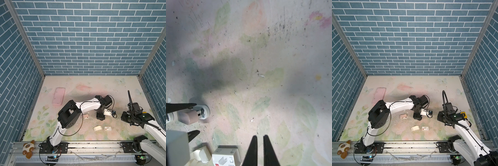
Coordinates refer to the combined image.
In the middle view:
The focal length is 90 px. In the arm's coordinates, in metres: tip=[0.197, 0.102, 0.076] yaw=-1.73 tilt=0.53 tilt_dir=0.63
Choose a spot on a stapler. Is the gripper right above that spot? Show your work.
Stapler: at (192, 115)
Going straight down, the gripper lands at: (273, 115)
Offset right in the image ~ -0.148 m
Offset up in the image ~ -0.008 m
Image right, in the arm's axes = (cos(yaw), sin(yaw)) = (cos(-1.73), sin(-1.73)) = (-0.159, -0.987)
Image up, in the arm's axes = (-sin(yaw), cos(yaw)) = (0.987, -0.159)
Move = offset right * image right + offset up * image up = -0.148 * (-0.159, -0.987) + (-0.008) * (0.987, -0.159) = (0.016, 0.147) m
Goal = tip + move = (0.197, 0.102) + (0.016, 0.147) = (0.213, 0.249) m
Length of the move = sqrt(0.016**2 + 0.147**2) = 0.148 m
Lined up (within 0.02 m)? 0.148 >= 0.02, so no
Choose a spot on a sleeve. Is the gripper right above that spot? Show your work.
Sleeve: at (224, 158)
Going straight down, the gripper lands at: (273, 115)
Offset right in the image ~ -0.089 m
Offset up in the image ~ -0.085 m
Image right, in the arm's axes = (cos(yaw), sin(yaw)) = (cos(-1.73), sin(-1.73)) = (-0.159, -0.987)
Image up, in the arm's axes = (-sin(yaw), cos(yaw)) = (0.987, -0.159)
Move = offset right * image right + offset up * image up = -0.089 * (-0.159, -0.987) + (-0.085) * (0.987, -0.159) = (-0.070, 0.101) m
Goal = tip + move = (0.197, 0.102) + (-0.070, 0.101) = (0.127, 0.203) m
Length of the move = sqrt((-0.070)**2 + 0.101**2) = 0.123 m
Lined up (within 0.02 m)? 0.123 >= 0.02, so no
